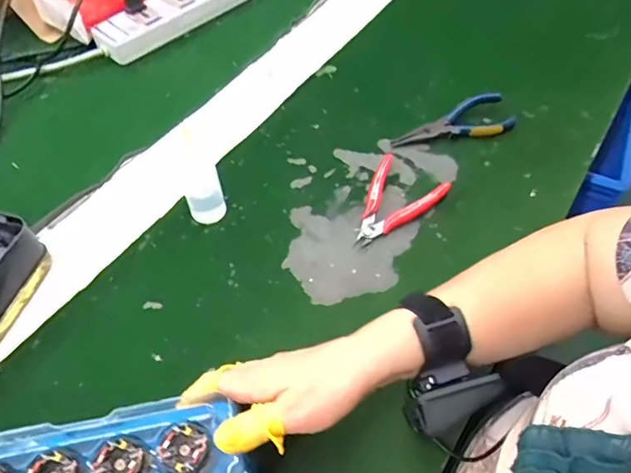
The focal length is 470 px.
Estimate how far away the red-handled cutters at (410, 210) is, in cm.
49.4
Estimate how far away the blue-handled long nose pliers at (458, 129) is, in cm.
56.1
